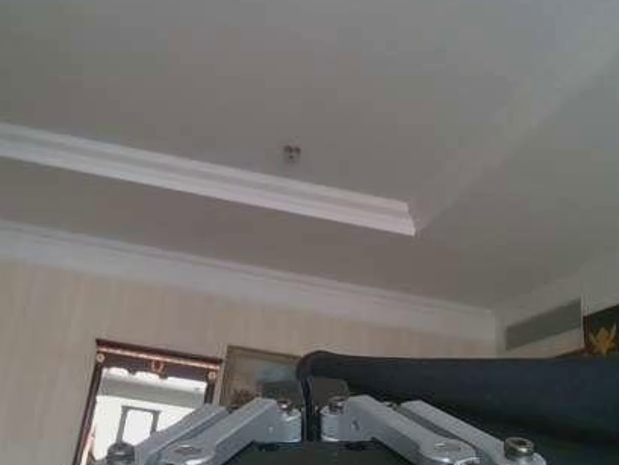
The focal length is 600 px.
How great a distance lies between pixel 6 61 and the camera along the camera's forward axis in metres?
2.117

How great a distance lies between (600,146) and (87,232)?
8.461 feet

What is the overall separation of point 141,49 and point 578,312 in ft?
8.133

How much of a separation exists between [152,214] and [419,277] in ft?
5.106

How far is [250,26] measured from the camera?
1.855 metres

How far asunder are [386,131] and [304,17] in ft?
2.182

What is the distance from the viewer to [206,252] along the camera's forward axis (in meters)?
3.454

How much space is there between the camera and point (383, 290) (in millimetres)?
3765

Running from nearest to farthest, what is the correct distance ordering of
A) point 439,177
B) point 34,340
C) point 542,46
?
point 542,46 → point 439,177 → point 34,340

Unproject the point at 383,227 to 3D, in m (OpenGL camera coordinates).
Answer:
(0.349, 0.022, -2.899)

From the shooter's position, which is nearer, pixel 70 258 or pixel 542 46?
pixel 542 46

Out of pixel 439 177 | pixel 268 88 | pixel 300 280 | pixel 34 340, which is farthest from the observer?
pixel 300 280

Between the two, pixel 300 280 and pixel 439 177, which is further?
pixel 300 280

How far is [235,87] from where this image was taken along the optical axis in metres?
2.154

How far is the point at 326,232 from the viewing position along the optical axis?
300.0cm

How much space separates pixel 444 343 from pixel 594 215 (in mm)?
1464

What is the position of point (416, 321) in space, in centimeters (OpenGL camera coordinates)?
(66.8, -56.0, -379.5)

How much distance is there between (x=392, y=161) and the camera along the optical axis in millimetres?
2544

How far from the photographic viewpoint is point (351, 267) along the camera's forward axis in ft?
11.277

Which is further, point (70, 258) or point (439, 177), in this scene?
point (70, 258)

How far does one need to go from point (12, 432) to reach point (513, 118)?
282.8 centimetres

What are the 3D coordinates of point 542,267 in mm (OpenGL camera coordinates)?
(1196, -180, -3163)

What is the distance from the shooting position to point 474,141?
2.335 metres
